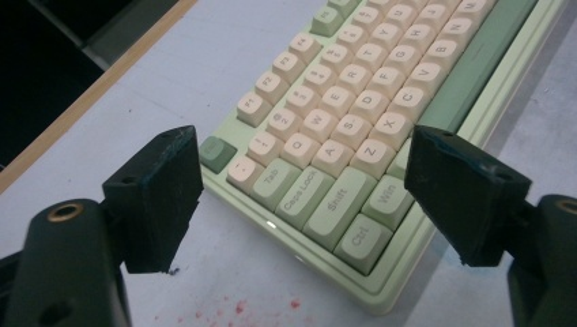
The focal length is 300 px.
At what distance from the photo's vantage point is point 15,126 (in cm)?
132.0

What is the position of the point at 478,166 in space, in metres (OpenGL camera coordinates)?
(0.049, -0.001, -0.075)

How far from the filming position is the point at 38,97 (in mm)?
1324

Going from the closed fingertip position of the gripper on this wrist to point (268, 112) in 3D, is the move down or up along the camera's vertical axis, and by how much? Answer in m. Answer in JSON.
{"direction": "up", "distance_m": 0.028}

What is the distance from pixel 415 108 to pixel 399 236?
67mm

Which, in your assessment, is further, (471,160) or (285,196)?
(285,196)

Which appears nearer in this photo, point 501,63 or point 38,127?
point 501,63

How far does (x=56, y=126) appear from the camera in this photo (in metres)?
0.389

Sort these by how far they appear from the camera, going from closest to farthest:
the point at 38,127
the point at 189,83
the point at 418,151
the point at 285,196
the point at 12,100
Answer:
the point at 418,151 < the point at 285,196 < the point at 189,83 < the point at 12,100 < the point at 38,127

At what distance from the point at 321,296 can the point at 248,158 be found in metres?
0.083

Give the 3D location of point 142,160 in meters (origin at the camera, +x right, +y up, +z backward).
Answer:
(-0.041, 0.001, -0.082)

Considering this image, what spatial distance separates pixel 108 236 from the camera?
6.5 centimetres

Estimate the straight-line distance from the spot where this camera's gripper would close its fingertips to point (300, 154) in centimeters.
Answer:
5.4

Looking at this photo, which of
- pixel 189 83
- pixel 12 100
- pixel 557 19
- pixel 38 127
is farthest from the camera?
pixel 38 127

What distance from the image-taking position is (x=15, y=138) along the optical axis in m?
1.340

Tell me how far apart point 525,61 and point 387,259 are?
0.129 metres

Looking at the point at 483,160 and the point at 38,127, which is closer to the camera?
the point at 483,160

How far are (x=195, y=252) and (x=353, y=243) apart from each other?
110 mm

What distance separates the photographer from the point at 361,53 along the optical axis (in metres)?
0.183

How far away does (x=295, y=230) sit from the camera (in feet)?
0.481

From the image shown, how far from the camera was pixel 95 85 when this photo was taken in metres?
0.412

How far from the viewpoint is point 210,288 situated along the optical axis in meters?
0.174

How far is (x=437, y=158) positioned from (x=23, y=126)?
1776mm

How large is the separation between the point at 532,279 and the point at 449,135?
4.6cm

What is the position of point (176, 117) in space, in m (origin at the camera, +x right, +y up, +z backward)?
(-0.105, 0.043, -0.274)

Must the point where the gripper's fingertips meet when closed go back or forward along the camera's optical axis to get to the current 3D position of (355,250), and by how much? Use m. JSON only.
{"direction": "forward", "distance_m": 0.019}

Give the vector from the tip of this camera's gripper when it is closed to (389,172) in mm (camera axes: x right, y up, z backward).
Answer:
(44, -9, -35)
